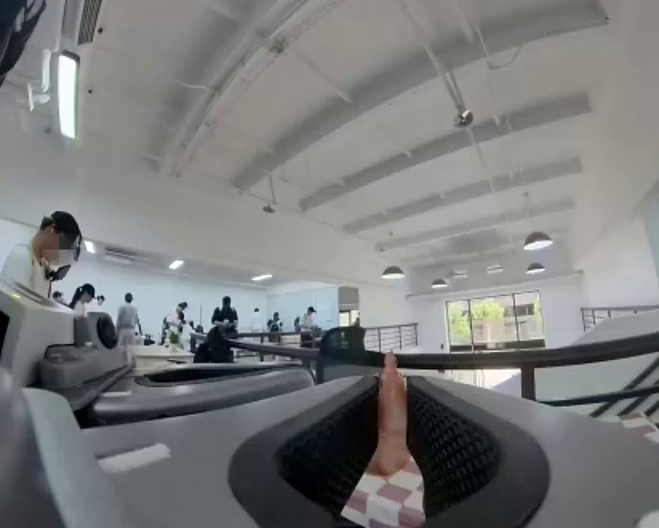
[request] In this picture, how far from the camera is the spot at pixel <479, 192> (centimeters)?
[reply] 391.3 centimeters
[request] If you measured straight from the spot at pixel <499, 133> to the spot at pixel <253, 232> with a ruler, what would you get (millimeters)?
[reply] 4476 millimeters
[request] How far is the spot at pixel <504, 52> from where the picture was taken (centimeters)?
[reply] 140.1 centimeters
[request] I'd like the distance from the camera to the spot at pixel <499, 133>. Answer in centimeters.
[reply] 251.5 centimeters
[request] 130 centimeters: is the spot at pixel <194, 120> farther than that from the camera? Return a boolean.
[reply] True
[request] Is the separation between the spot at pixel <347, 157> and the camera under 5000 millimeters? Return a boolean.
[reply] True
